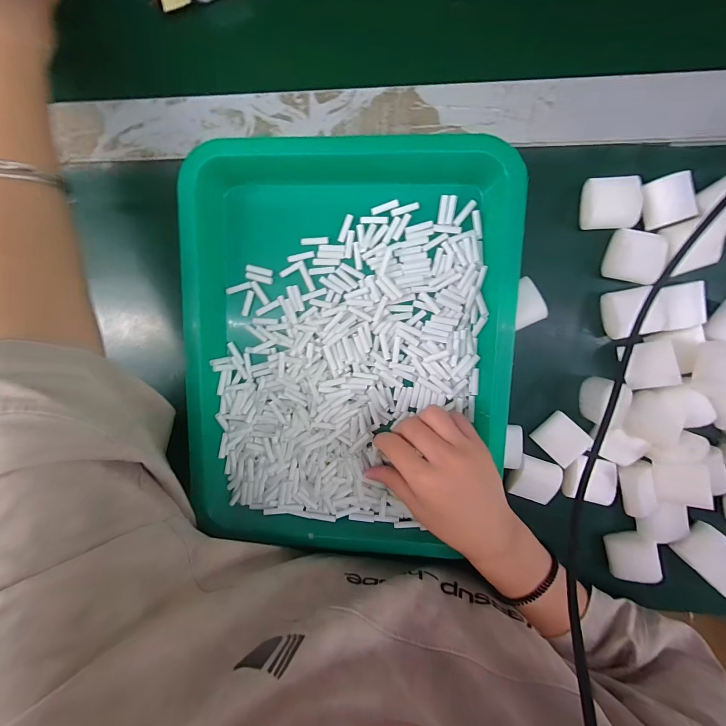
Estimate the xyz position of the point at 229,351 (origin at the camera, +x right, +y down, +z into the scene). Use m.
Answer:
(-0.120, -0.010, 0.306)

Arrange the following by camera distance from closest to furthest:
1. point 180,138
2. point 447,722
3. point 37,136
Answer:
point 447,722, point 37,136, point 180,138

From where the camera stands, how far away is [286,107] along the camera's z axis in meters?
0.283

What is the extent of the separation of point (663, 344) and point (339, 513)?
29.5 centimetres

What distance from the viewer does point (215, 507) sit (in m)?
0.300

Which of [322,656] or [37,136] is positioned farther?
[37,136]

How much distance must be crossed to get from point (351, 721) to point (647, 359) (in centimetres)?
30.6

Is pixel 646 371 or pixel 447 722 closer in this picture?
pixel 447 722

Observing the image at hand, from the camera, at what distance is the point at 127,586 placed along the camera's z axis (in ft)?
0.603

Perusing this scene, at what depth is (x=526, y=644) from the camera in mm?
222

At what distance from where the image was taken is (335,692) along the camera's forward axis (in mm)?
184

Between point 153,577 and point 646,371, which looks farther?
point 646,371

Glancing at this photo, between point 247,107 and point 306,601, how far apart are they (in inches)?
15.26

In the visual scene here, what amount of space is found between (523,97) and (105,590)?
0.425 m

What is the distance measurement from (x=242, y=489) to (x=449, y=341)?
0.230 m

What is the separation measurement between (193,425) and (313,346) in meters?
0.123

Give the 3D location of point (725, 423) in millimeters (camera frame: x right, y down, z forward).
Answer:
(281, 47, 265)

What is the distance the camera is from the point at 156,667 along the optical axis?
16.5cm

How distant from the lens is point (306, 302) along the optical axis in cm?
29.6

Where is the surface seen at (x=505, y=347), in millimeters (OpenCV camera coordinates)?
(110, -12, 264)

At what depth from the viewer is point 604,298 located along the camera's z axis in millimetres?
275

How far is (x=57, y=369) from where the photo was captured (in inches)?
7.76

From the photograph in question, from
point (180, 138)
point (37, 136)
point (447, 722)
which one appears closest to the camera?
point (447, 722)
